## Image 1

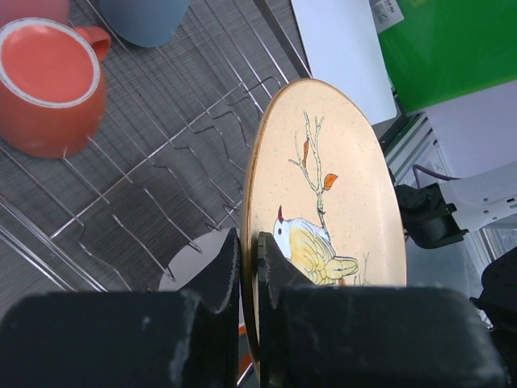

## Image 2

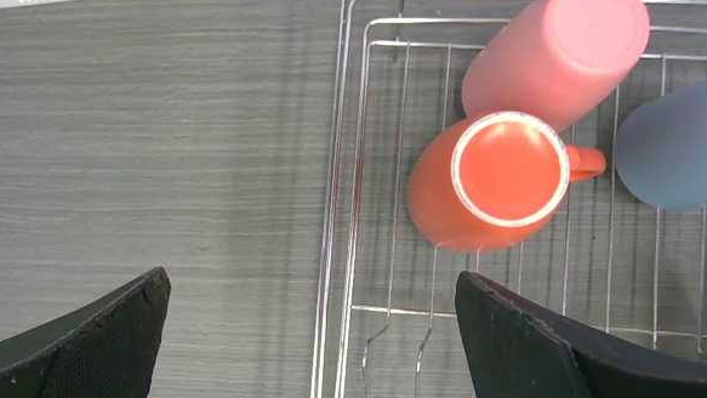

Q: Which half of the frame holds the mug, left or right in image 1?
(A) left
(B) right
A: (A)
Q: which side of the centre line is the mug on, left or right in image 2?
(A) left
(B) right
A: (B)
